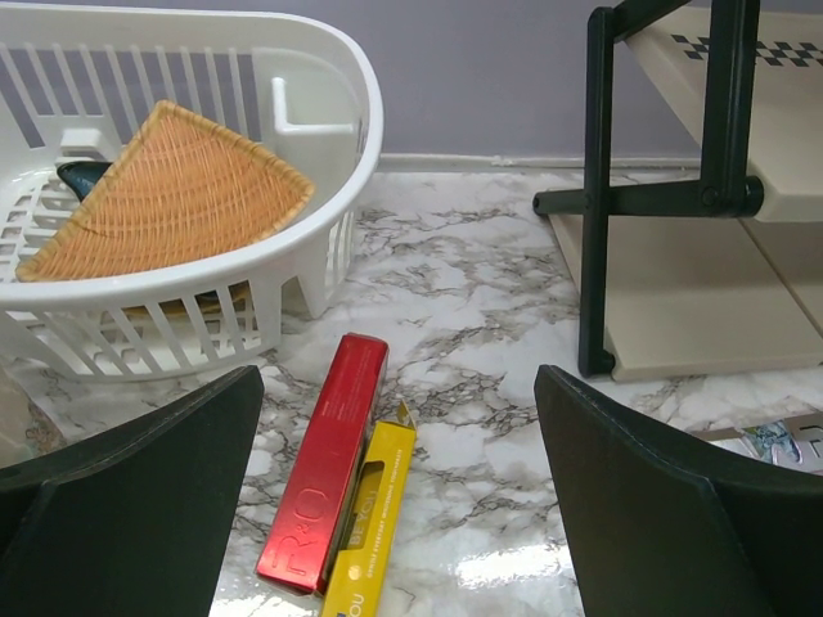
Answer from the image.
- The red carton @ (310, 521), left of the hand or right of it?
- left
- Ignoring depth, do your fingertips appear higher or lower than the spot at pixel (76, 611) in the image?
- higher
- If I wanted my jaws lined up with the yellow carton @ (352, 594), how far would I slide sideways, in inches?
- left 1.3 in
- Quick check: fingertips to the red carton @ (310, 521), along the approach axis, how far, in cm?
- 2.6 cm
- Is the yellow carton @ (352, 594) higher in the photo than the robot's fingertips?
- no
